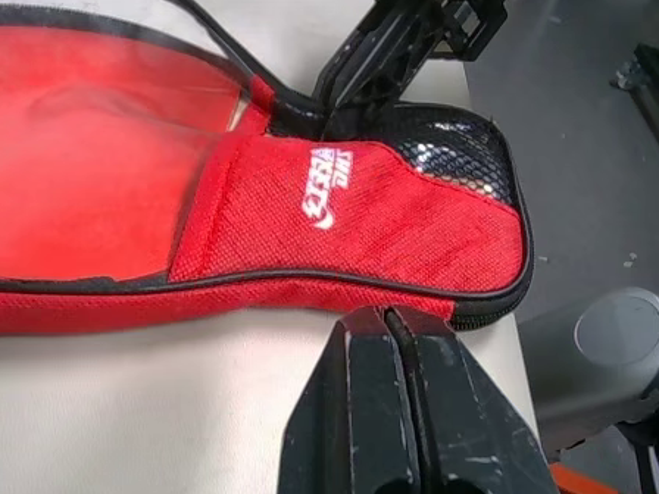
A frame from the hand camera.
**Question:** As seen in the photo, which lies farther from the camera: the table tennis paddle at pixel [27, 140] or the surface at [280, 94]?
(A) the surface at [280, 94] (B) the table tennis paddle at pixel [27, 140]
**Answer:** (A) the surface at [280, 94]

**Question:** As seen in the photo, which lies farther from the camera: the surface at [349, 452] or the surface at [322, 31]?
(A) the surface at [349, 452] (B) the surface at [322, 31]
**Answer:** (B) the surface at [322, 31]

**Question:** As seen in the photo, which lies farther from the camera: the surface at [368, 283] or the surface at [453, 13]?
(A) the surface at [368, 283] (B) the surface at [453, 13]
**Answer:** (B) the surface at [453, 13]

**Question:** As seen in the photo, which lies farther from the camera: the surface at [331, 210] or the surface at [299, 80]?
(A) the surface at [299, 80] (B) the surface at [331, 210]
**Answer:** (A) the surface at [299, 80]

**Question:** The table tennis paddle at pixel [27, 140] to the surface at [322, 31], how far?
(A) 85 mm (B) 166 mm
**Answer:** (B) 166 mm

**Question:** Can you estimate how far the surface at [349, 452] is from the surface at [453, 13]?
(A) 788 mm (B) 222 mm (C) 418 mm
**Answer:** (B) 222 mm

